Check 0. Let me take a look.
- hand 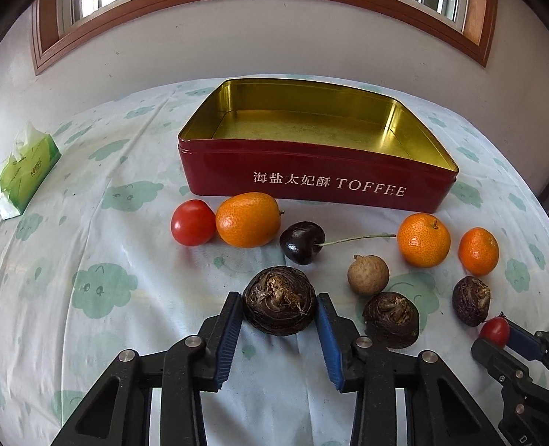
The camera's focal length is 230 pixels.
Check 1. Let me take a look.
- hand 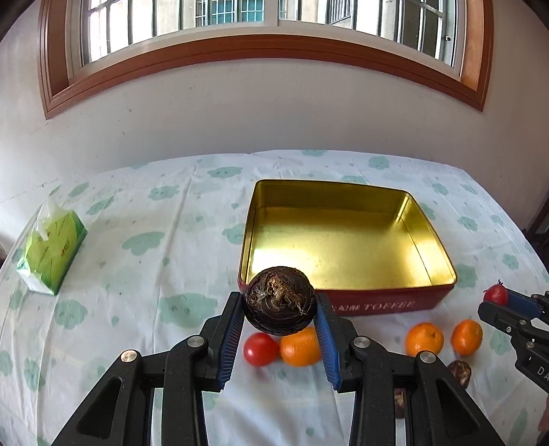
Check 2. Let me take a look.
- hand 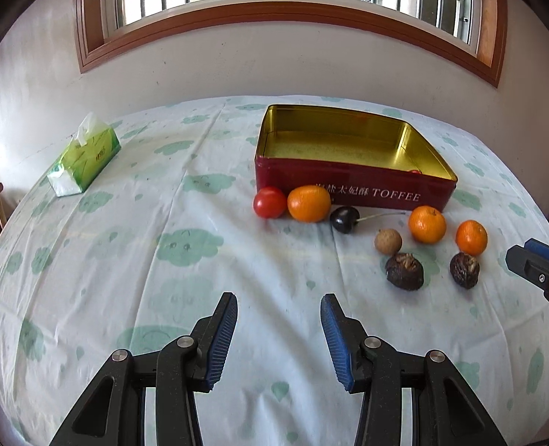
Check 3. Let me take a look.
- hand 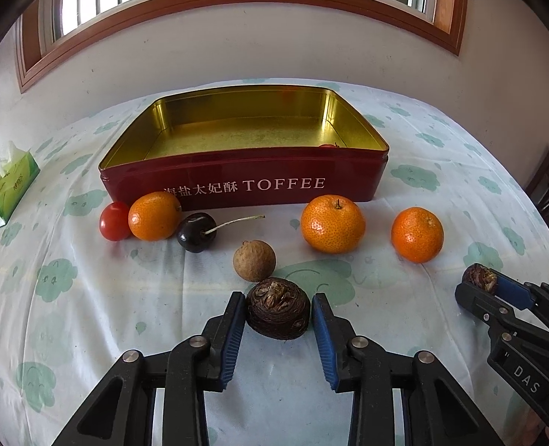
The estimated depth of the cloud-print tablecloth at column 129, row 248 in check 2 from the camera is 19.5 cm.
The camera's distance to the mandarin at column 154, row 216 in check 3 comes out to 13.4 cm.
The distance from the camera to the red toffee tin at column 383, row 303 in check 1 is 19.4 cm.
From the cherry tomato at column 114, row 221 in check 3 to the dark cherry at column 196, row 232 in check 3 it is 7.0 cm.
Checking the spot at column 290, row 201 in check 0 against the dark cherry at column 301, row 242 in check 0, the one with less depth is the dark cherry at column 301, row 242 in check 0.
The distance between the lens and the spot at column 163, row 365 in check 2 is 5.8 cm.
